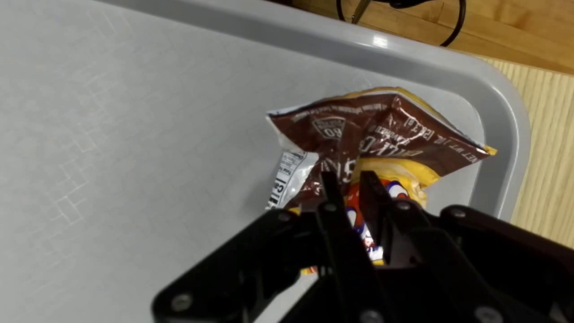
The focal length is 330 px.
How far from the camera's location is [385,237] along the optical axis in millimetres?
126

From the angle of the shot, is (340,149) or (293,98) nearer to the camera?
(340,149)

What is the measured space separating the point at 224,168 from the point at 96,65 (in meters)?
0.098

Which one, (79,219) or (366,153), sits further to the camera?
(79,219)

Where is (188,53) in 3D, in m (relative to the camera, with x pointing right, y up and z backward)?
(-0.062, 0.063, -0.199)

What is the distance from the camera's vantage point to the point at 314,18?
0.627ft

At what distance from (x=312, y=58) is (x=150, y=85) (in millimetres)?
101

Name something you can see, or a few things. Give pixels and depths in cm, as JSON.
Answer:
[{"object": "yellow-and-brown snack bag", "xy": [381, 139], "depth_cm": 16.7}]

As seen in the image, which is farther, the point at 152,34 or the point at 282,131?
the point at 152,34

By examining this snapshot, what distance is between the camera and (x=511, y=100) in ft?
0.669

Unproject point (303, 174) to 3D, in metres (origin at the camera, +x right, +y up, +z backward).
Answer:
(0.008, -0.010, -0.194)

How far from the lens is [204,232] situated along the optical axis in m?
0.213

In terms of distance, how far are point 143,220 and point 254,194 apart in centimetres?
7.3

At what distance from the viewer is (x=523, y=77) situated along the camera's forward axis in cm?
21.7

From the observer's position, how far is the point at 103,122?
200mm

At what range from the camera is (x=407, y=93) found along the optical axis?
6.31 inches

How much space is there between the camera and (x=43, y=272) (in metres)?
0.209
